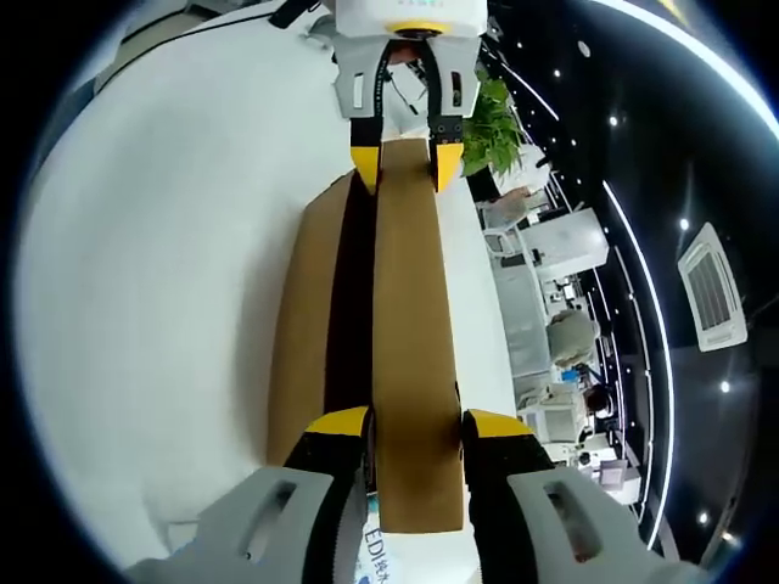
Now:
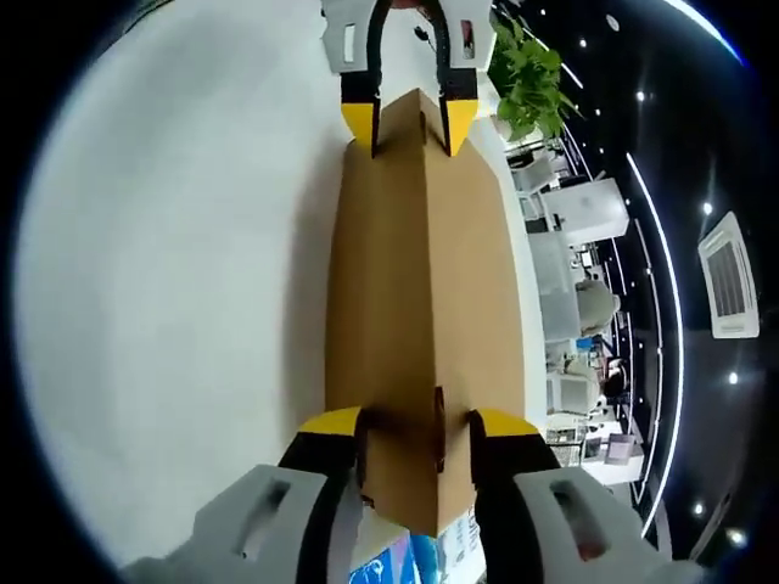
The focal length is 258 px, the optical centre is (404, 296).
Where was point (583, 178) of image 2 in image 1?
[562, 210]
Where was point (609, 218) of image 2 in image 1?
[589, 248]
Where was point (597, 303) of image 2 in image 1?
[576, 331]
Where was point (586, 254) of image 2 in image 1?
[568, 287]
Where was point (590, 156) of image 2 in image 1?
[569, 188]
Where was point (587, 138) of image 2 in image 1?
[564, 170]
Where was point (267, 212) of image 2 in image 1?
[195, 253]
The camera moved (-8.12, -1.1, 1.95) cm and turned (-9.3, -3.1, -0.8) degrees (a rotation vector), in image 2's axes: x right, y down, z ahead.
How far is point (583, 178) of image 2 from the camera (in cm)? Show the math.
In image 1: (562, 210)
Lens distortion: too large to triangulate
Depth by eye: about 397.3 cm
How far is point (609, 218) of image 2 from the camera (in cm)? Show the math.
In image 1: (589, 248)
Lens distortion: too large to triangulate
Depth by eye: about 344.2 cm
